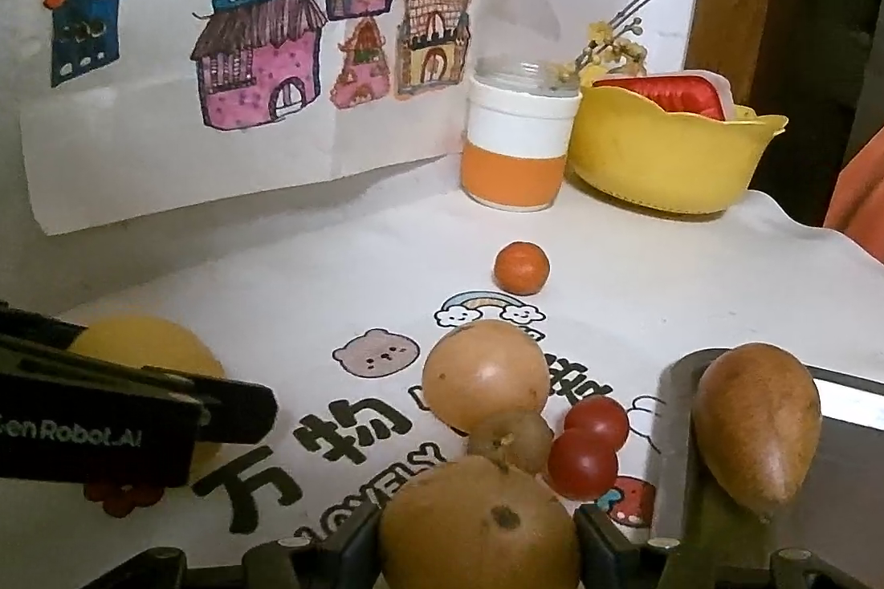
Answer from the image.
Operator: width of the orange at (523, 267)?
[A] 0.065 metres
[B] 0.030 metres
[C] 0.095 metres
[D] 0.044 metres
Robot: [B] 0.030 metres
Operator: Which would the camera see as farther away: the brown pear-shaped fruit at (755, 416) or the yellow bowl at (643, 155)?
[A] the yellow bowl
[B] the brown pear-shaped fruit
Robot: [A] the yellow bowl
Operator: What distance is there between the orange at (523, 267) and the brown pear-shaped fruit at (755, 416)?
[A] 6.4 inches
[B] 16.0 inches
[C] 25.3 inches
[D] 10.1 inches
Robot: [A] 6.4 inches
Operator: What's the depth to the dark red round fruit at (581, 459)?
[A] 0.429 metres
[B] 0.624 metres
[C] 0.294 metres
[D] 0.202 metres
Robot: [D] 0.202 metres
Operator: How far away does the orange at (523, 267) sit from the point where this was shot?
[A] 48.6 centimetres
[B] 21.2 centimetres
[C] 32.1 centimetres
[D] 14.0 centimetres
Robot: [C] 32.1 centimetres
